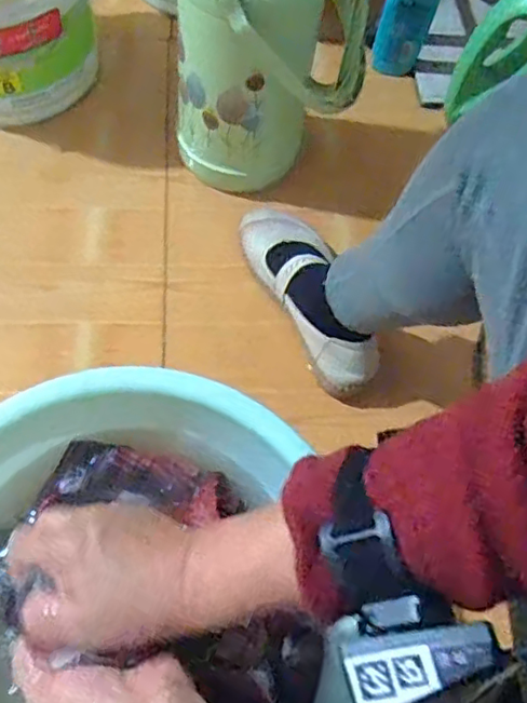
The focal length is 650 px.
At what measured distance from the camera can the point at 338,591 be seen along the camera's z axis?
32.5 cm

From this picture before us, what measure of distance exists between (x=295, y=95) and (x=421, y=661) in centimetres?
50.0

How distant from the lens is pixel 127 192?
0.777 metres

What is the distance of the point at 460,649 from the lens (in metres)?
0.311

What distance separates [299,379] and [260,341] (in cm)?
5.9

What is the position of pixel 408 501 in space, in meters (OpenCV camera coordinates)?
(0.064, 0.066, 0.307)

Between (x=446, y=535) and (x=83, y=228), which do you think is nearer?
(x=446, y=535)

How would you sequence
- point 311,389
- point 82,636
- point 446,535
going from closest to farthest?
point 446,535
point 82,636
point 311,389

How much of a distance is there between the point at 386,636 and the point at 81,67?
29.17 inches

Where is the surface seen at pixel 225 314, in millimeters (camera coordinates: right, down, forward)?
(-43, -42, 728)

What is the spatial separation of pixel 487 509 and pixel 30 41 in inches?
27.09

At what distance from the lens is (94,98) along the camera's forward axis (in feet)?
2.740

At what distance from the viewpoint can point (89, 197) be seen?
77.0 centimetres

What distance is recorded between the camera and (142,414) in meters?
0.578

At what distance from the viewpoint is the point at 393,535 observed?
0.312 metres

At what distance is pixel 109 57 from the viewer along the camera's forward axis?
33.10 inches

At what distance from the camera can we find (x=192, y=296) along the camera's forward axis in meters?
0.732

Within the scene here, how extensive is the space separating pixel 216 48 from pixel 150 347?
12.33 inches

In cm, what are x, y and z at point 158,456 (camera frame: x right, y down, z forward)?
(-9.6, 9.3, 59.8)

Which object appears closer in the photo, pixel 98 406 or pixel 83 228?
pixel 98 406

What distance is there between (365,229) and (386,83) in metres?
0.249

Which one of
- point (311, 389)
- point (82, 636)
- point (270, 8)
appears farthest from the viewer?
point (311, 389)

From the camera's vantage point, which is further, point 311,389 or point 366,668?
point 311,389
